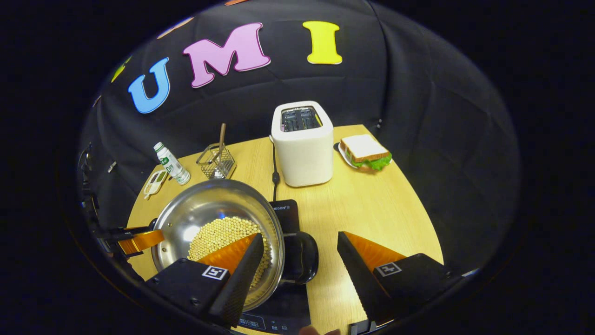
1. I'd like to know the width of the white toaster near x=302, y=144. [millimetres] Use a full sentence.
The real-world width of the white toaster near x=302, y=144 is close to 113 mm.
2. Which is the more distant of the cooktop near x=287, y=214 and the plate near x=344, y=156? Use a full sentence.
Ranking the cooktop near x=287, y=214 and the plate near x=344, y=156 by depth, the farther comes out as the plate.
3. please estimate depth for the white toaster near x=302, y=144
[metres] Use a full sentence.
The white toaster near x=302, y=144 has a depth from the camera of 0.268 m.
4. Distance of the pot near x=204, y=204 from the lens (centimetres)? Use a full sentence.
The z-distance from the camera to the pot near x=204, y=204 is 24.9 cm.
